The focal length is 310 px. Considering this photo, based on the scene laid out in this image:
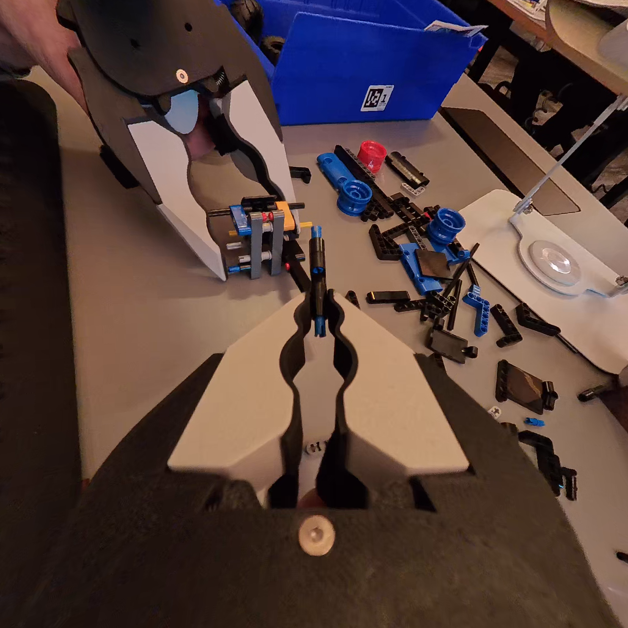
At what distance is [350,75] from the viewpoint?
1.142 feet

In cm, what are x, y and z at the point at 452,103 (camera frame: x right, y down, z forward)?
(23.8, -36.0, 52.9)

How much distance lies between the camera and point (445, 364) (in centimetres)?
24.4

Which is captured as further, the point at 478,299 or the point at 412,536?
the point at 478,299

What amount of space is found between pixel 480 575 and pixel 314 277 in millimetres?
114

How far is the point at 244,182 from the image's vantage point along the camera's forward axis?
30.0 centimetres

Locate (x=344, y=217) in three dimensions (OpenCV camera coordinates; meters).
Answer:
(0.032, -0.097, 0.309)

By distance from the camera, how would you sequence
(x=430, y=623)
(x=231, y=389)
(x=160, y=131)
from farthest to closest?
(x=160, y=131) > (x=231, y=389) > (x=430, y=623)

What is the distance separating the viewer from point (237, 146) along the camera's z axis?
212mm

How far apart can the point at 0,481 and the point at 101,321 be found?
94 millimetres

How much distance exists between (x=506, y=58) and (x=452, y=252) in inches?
141.00

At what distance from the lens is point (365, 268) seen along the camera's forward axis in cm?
27.9

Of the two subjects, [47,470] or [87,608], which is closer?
[87,608]

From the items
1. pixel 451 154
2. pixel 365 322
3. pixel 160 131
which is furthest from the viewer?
pixel 451 154

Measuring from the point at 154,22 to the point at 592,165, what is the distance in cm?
219.4

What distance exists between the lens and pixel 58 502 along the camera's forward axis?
138mm

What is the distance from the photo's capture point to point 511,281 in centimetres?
31.1

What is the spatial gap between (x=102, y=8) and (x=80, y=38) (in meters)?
0.02

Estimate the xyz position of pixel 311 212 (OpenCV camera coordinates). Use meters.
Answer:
(-0.002, -0.098, 0.300)

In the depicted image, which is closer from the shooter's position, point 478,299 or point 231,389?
point 231,389

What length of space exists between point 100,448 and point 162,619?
15.7 cm

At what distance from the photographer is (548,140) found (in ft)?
6.95

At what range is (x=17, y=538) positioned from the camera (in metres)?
0.12
